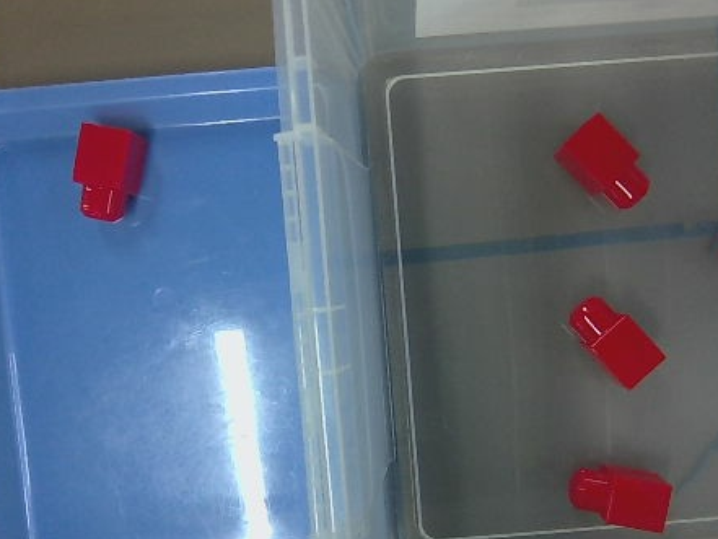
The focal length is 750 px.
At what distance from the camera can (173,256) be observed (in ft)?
1.66

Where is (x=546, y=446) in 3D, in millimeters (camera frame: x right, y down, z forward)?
(124, 118, 489)

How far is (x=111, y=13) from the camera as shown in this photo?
1.679ft

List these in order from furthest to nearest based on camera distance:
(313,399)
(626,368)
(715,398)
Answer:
1. (715,398)
2. (626,368)
3. (313,399)

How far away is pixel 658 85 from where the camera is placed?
0.49 meters

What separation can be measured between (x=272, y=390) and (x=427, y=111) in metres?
0.21

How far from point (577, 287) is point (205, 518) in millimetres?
292

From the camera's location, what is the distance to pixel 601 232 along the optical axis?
48.8cm

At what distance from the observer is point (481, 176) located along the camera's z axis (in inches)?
19.40

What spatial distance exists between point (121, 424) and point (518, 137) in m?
0.32

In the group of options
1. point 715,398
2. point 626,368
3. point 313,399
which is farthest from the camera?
point 715,398

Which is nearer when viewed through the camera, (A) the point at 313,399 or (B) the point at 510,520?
(A) the point at 313,399

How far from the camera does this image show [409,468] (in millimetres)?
494

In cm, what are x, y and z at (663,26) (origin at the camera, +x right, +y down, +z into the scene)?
(19.2, -15.3, 47.6)

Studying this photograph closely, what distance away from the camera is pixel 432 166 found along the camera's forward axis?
49.5 cm

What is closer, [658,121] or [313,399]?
[313,399]

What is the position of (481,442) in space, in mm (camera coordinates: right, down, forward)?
(81, 115, 492)

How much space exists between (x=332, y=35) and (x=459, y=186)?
14.3cm

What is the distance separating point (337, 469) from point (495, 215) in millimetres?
225

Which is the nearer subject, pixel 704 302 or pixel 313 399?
pixel 313 399

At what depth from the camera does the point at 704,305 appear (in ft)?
1.59

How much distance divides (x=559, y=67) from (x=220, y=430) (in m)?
0.33

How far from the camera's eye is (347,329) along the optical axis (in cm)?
34.8
